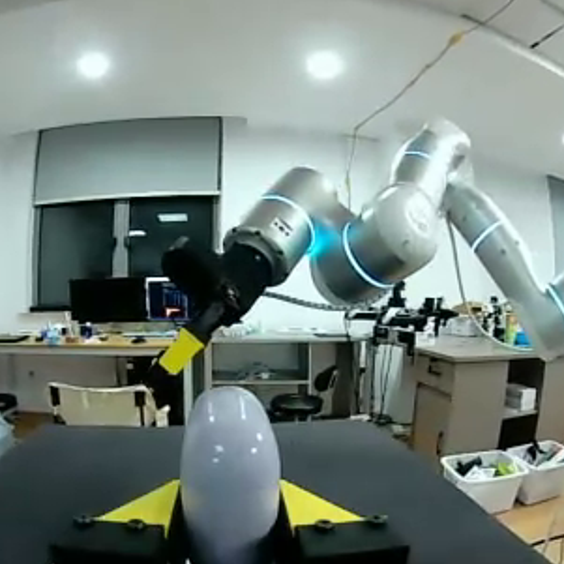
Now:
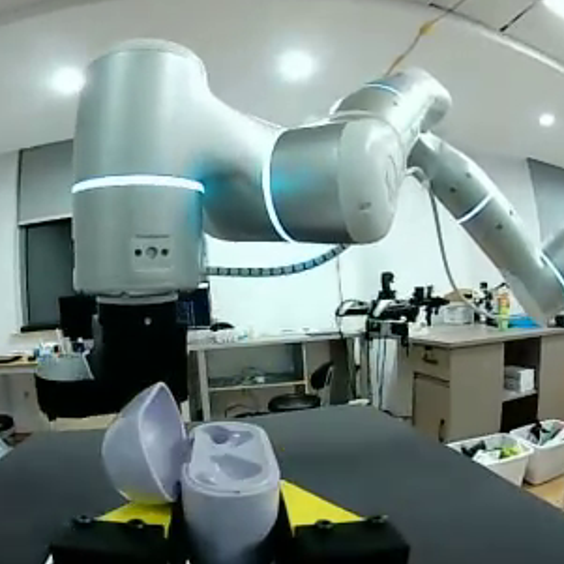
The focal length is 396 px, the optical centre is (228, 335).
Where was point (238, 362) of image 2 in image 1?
[244, 357]
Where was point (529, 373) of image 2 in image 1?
[531, 393]
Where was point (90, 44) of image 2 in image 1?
[118, 30]
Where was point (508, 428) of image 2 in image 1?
[505, 445]
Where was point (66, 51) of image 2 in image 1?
[93, 36]
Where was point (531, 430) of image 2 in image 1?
[528, 449]
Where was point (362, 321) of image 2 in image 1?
[370, 326]
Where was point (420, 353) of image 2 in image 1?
[425, 363]
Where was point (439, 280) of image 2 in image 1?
[450, 290]
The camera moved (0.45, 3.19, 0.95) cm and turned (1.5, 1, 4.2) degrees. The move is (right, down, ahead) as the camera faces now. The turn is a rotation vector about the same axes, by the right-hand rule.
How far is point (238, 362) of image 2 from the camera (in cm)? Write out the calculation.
Match in image 1: (244, 357)
Lens distortion: small
Without the rotation = (244, 357) rotated by (-1.5, -1, -4.2) degrees = (239, 366)
Disparity in y = 366 - 362 = 4 px, too small to triangulate
Estimated depth ≈ 282.7 cm
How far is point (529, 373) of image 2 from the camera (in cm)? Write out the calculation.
Match in image 1: (531, 393)
Lens distortion: too large to triangulate
Estimated depth ≈ 167.4 cm
